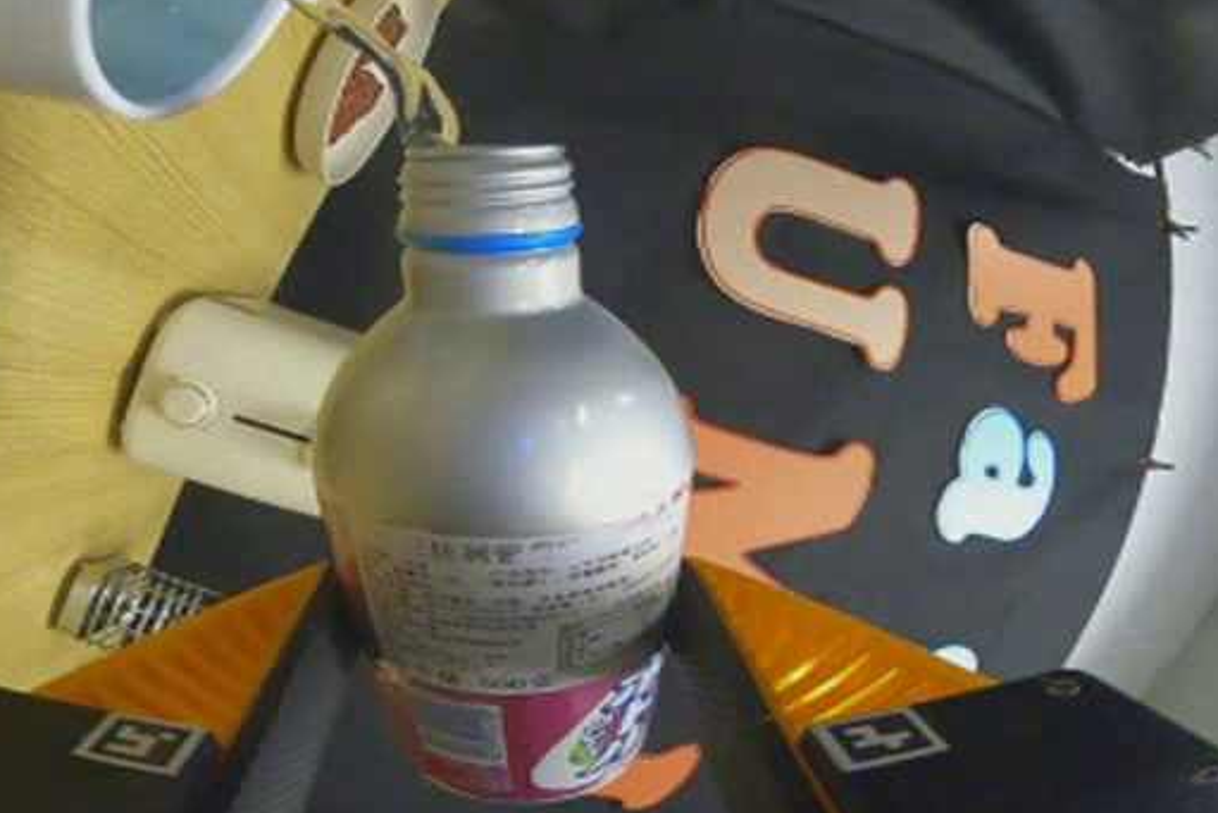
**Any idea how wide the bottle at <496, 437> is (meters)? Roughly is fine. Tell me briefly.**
A grasp on the bottle at <496, 437> requires a jaw opening of about 0.06 meters.

